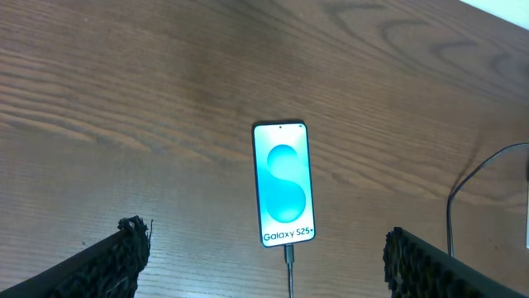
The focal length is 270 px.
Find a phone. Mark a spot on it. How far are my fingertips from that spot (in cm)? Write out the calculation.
Where the fingertips would meet: pixel (264, 244), depth ≈ 9.5 cm
Phone: pixel (282, 160), depth ≈ 35.4 cm
Forward = object depth − fingertip depth = 35.4 − 9.5 = 25.9 cm
Right of the fingertips ≈ 2.1 cm
Down from the fingertips ≈ -2.0 cm
Straight-line distance = √(forward² + right² + down²) = √(25.9² + 2.1² + (-2.0)²) = 26.1 cm
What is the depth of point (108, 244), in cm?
8.1
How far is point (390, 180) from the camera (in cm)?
41.0
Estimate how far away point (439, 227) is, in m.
0.432
